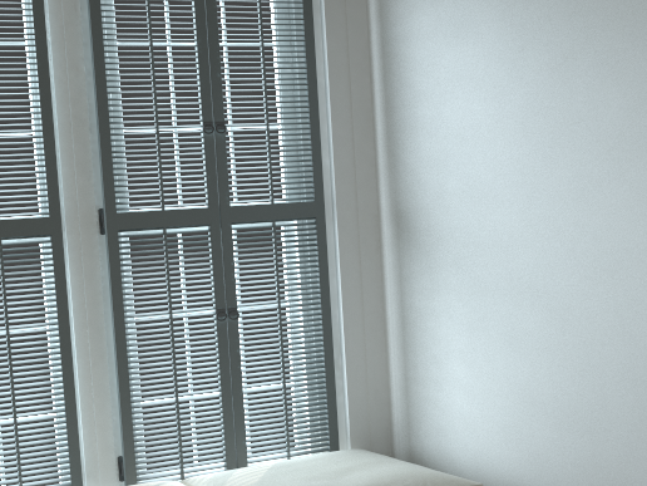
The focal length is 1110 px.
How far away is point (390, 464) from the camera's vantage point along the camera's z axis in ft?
12.6

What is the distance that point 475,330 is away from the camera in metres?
3.84

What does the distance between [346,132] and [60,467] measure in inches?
65.0

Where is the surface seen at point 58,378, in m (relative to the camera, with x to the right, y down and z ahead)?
(-0.93, 0.47, 3.82)

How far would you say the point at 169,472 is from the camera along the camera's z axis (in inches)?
154

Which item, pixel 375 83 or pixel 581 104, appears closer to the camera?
pixel 581 104

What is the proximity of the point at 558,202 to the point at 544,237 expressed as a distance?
0.13 m

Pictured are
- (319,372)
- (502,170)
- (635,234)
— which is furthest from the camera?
(319,372)

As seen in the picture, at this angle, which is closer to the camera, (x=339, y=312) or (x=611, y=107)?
(x=611, y=107)

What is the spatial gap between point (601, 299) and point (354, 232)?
1.23 meters

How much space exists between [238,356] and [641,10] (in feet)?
5.89

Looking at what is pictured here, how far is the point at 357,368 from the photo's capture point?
4315mm

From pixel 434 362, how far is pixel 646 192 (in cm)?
119

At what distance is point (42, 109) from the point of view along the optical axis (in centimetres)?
372

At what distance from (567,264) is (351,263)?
108 centimetres

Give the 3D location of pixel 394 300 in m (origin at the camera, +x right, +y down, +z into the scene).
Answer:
(0.27, 0.22, 4.29)

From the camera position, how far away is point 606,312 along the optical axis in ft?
10.8

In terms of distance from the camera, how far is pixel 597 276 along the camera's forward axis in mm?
3318

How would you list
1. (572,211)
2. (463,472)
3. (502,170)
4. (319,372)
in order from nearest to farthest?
(572,211) < (502,170) < (463,472) < (319,372)

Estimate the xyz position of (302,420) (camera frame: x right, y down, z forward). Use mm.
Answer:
(-77, 669, 4184)

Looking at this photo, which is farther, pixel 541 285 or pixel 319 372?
pixel 319 372

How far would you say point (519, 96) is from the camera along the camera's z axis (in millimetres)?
3583

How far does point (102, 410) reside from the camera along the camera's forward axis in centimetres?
385
